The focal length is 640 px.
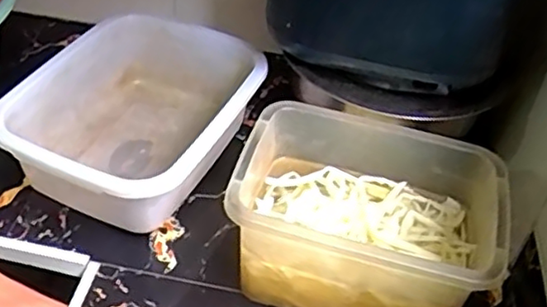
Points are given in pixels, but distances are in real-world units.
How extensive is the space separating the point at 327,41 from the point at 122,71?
1.126 feet

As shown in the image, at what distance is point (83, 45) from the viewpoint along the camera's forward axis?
829 millimetres

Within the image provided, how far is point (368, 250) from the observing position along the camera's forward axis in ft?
1.817

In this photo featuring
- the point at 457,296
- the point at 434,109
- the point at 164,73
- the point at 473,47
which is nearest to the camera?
the point at 457,296

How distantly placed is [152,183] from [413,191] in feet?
0.897

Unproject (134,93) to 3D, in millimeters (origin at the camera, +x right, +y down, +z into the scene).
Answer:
(-202, -87, 922)

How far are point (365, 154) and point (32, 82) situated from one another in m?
0.408

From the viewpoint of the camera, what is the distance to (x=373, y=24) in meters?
0.641

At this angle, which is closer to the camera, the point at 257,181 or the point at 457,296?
the point at 457,296

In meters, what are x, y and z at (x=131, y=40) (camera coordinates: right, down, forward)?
(-0.196, -0.158, 0.881)

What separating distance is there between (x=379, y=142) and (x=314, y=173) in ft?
0.278

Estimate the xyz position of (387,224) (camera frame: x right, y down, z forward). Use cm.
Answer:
(11.7, 7.3, 66.3)

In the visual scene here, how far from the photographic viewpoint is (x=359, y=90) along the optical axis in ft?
2.374

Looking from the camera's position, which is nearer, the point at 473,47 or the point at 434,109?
the point at 473,47

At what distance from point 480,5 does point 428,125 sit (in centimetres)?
12.9

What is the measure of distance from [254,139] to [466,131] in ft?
0.730

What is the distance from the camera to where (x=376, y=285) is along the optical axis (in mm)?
587

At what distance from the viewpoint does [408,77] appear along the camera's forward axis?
666mm

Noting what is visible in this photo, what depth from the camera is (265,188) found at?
2.319 feet

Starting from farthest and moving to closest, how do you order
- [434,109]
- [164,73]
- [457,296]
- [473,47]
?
1. [164,73]
2. [434,109]
3. [473,47]
4. [457,296]

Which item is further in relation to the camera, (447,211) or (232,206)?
(447,211)

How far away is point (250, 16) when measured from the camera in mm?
1047

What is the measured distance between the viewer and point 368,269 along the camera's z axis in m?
0.572
